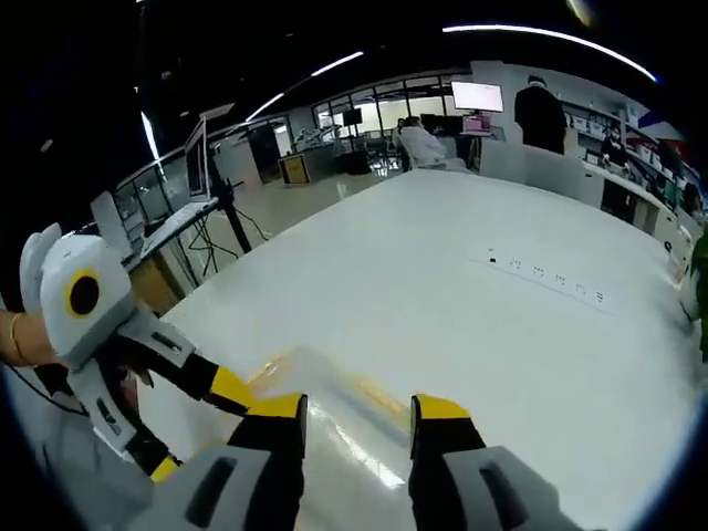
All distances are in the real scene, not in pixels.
point (274, 278) ↔ point (342, 397) distance ... 275 millimetres.
real distance point (446, 189) to point (519, 437) ... 699 millimetres.
point (219, 222) vs point (218, 142) closest ... Point (219, 222).
closer: point (446, 189) or point (519, 437) ... Point (519, 437).
lens-to-point (274, 278) distance ... 417 millimetres.
